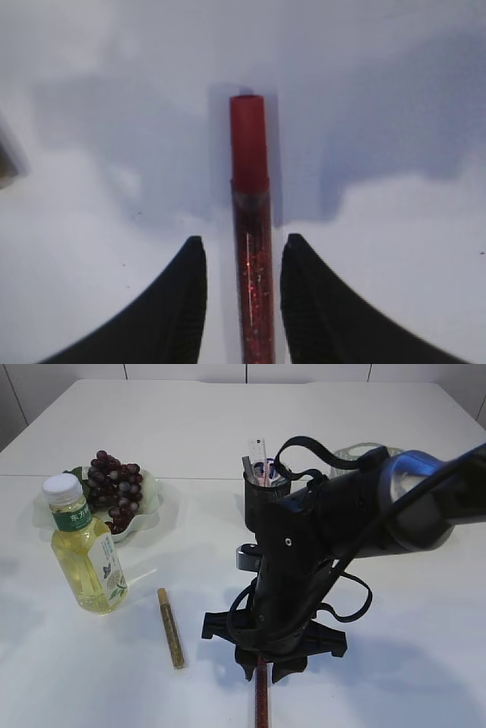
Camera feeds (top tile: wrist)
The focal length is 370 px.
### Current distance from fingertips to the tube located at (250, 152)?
0.032 meters

